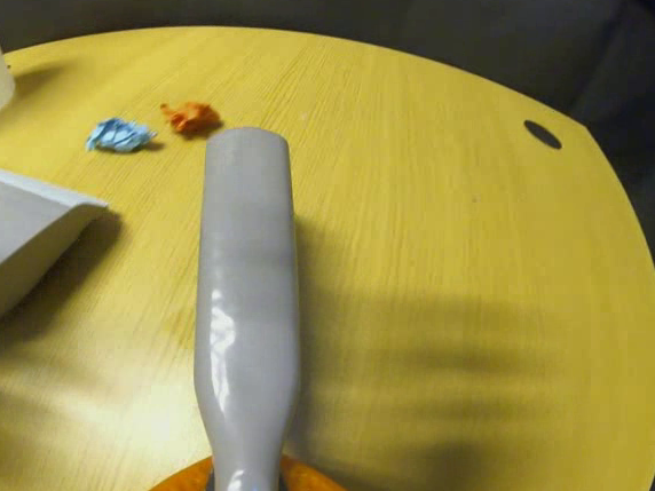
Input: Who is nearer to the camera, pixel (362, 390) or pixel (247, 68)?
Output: pixel (362, 390)
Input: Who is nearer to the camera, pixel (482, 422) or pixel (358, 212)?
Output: pixel (482, 422)
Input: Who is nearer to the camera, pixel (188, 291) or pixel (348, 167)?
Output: pixel (188, 291)
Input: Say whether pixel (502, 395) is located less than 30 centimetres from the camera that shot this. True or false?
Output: true
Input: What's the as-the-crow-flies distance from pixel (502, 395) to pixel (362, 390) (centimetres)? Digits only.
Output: 8.7
